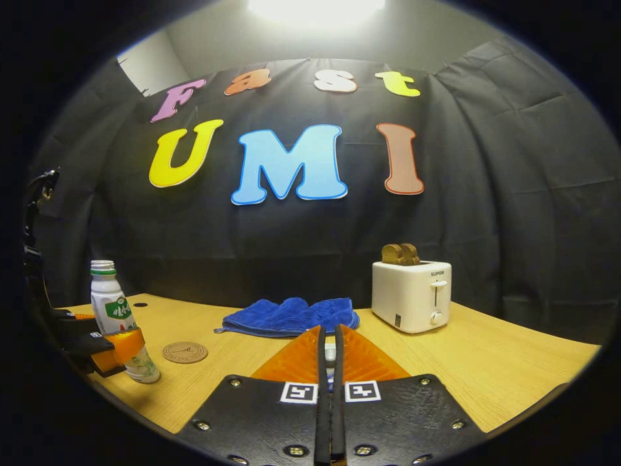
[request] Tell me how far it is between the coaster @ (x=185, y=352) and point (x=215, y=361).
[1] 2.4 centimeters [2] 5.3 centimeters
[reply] 2
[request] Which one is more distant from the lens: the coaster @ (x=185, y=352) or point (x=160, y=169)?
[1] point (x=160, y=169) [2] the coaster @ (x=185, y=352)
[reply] 1
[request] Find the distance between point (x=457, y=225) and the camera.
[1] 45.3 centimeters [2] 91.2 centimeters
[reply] 1
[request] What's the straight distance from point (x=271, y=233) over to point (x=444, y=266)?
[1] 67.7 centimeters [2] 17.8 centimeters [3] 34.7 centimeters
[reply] 3
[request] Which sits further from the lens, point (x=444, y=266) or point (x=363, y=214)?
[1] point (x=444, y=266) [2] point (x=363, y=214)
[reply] 2
